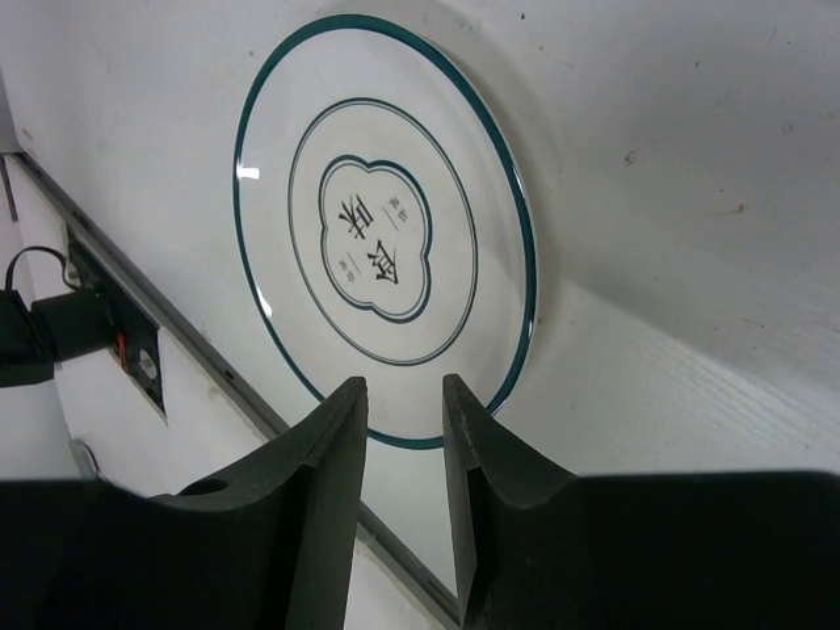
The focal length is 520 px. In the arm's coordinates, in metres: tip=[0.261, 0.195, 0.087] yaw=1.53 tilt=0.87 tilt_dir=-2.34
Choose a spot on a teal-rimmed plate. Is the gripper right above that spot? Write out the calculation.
Teal-rimmed plate: pixel (386, 232)
Going straight down, the gripper lands at: (522, 326)
Gap right in the image ≈ -0.068 m
Gap up in the image ≈ 0.028 m
Image right, in the arm's axes = (cos(yaw), sin(yaw)) = (cos(1.53), sin(1.53)) = (0.041, 0.999)
Image up, in the arm's axes = (-sin(yaw), cos(yaw)) = (-0.999, 0.041)
Move = gap right × image right + gap up × image up = -0.068 × (0.041, 0.999) + 0.028 × (-0.999, 0.041) = (-0.031, -0.067) m
New position = tip + move = (0.261, 0.195) + (-0.031, -0.067) = (0.230, 0.128) m
Length of the move = √((-0.031)² + (-0.067)²) = 0.074 m
Lined up (within 0.02 m)? 0.074 ≥ 0.02, so no
